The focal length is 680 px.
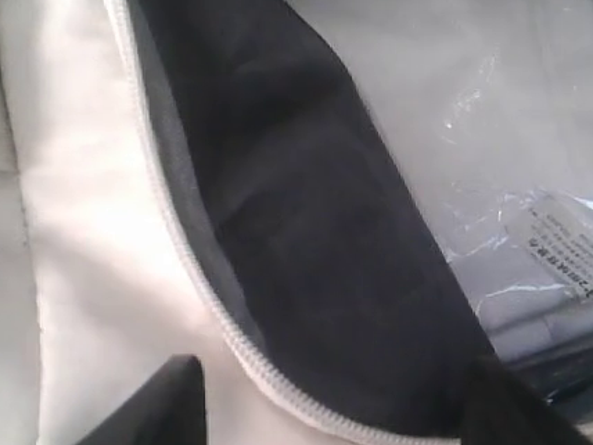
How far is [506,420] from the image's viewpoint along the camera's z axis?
93mm

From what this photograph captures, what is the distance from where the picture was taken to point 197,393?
108 millimetres

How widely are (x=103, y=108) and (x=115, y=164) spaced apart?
1.4 centimetres

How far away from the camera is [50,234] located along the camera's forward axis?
17.9 cm

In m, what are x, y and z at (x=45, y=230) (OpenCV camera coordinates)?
(-0.064, 0.002, 0.179)

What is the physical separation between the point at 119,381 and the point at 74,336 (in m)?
0.016

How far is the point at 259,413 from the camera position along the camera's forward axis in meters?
0.166

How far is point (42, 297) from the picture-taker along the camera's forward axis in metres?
0.173

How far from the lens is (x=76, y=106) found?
7.01 inches

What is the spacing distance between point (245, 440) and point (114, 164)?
7.6 centimetres

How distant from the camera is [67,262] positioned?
0.177 meters

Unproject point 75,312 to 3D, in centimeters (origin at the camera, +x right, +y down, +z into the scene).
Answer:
(-5.5, 2.2, 17.2)

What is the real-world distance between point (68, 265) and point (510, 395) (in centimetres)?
11.9

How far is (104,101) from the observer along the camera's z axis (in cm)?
17.6

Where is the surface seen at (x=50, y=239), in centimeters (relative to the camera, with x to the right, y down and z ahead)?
(-6.3, 0.4, 17.9)

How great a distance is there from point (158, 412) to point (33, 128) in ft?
0.372

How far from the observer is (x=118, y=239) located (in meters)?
0.175

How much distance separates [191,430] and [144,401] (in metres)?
0.012
